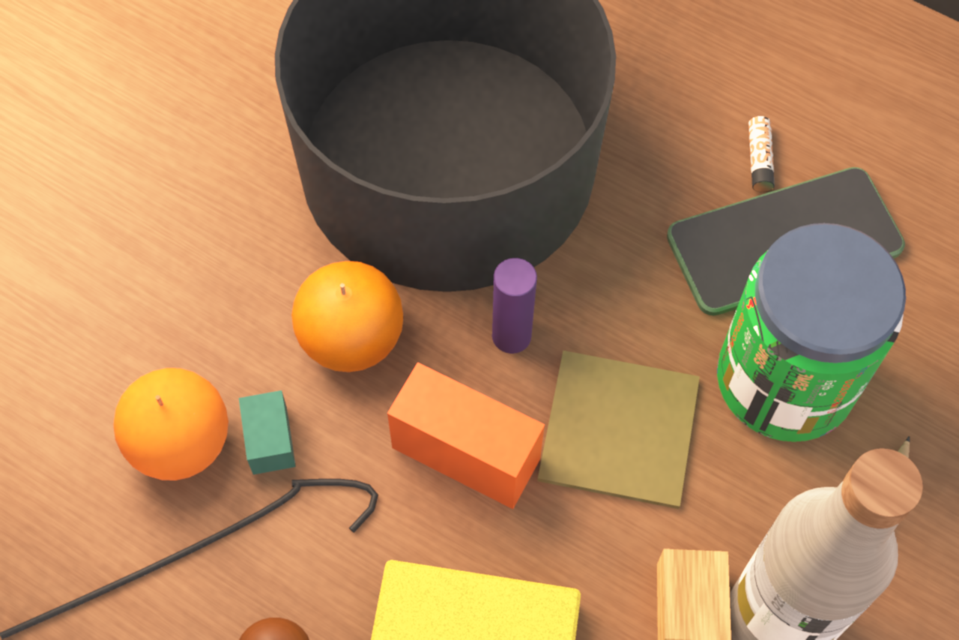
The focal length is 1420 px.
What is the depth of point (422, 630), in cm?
77.5
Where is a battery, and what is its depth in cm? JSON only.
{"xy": [761, 154], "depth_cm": 92.2}
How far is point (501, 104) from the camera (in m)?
0.950
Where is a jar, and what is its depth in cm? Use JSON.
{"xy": [811, 331], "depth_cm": 74.3}
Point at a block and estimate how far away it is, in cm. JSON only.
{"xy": [465, 435], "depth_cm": 79.3}
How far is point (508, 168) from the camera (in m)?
0.928
